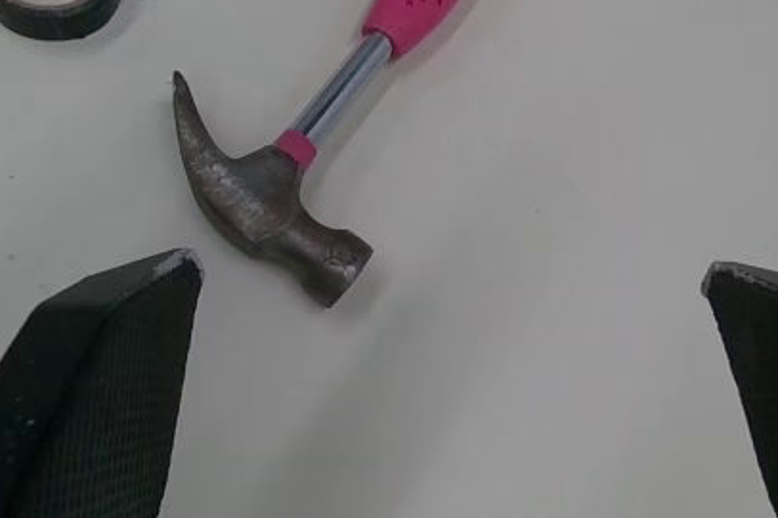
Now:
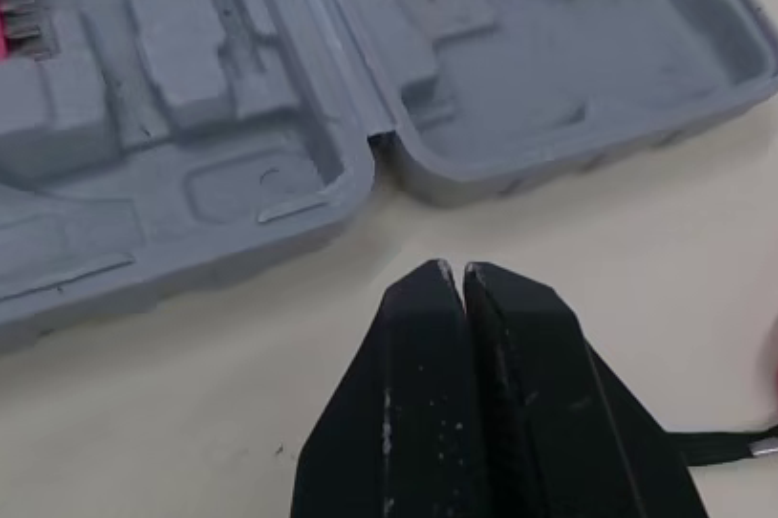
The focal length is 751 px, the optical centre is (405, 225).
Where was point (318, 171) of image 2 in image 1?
out of view
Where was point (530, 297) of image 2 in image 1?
on the gripper
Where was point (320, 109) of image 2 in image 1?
out of view
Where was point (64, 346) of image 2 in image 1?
out of view
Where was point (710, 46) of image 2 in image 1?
out of view
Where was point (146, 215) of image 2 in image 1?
out of view
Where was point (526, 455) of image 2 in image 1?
on the gripper
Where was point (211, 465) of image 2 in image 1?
out of view
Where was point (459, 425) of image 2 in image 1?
on the gripper
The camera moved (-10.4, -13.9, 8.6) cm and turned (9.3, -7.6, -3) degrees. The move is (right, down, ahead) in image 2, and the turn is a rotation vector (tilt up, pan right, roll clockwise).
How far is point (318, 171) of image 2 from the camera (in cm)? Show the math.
Same point in image 1: out of view, so can't triangulate
Estimated depth ≈ 18.5 cm
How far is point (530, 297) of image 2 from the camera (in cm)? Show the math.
Same point in image 1: it moves with the camera, so can't triangulate
Estimated depth ≈ 8.3 cm
